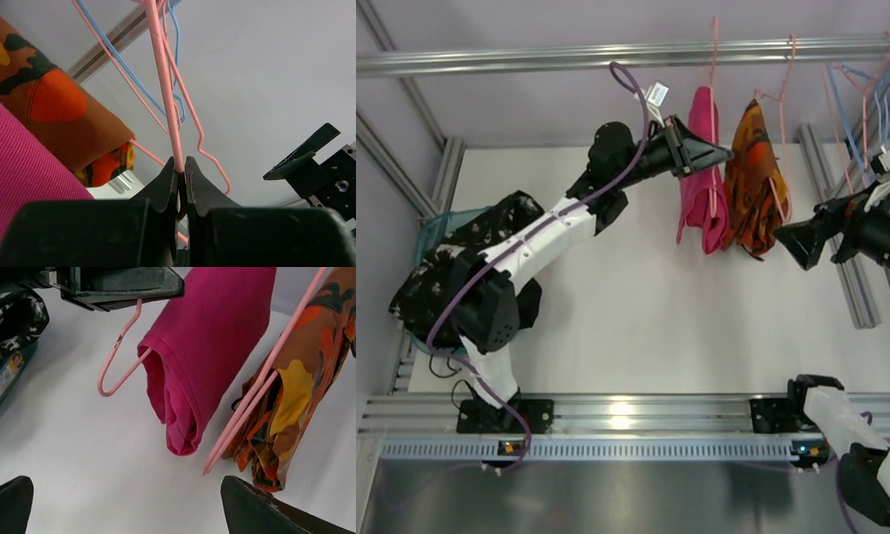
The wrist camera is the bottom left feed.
the magenta trousers at (216, 330) left/right from fingers: Right by 9 centimetres
the orange trousers at (298, 387) horizontal side vs hand: Right
fingertip approach offset of the orange trousers at (298, 387): 13 centimetres
